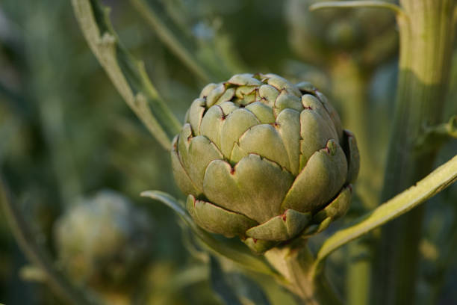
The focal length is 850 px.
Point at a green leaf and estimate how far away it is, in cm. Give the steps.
Location: (211, 241)
Edges: (145, 190), (281, 279)
Span in pixels = sqrt((281 - 145)^2 + (279 - 190)^2) = 163 px
Actual span ≈ 8.3 cm
Depth = focal length * actual span / span in pixels = 850 * 8.3 / 163 = 43.3 cm
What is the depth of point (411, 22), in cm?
46.9
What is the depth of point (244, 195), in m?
0.402
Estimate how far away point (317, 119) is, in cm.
40.0
